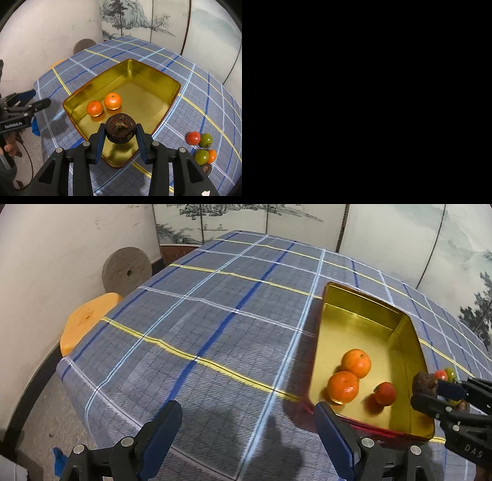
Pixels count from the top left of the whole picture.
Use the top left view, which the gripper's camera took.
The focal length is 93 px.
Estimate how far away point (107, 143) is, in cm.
17.2
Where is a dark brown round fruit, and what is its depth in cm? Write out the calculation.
Location: (121, 132)
Endpoints: (105, 128), (136, 128)
Size in pixels = 136 - 105 = 31 px
True size ~ 3.6 cm
Depth = focal length * true size / size in pixels = 93 * 3.6 / 31 = 10.8 cm
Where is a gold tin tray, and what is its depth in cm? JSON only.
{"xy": [145, 102], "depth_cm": 22.4}
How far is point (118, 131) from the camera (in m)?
0.10
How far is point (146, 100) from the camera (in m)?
0.23
